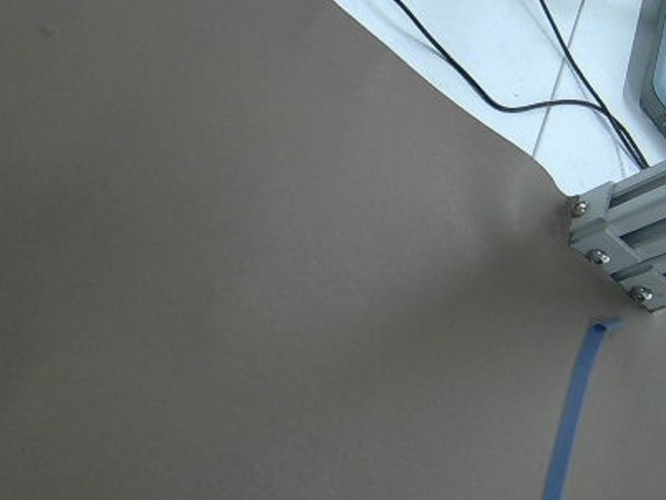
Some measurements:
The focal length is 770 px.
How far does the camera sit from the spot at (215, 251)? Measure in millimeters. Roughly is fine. about 288 mm
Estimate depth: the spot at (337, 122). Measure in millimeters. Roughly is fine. about 342 mm
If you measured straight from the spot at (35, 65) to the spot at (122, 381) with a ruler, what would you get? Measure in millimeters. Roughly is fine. about 118 mm
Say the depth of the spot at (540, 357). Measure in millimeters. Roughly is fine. about 361 mm
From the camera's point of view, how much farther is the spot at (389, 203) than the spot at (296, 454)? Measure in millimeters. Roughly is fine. about 63 mm
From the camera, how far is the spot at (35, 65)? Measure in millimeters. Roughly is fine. about 272 mm
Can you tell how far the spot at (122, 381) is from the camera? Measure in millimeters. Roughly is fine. about 253 mm
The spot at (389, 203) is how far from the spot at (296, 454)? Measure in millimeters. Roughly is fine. about 119 mm
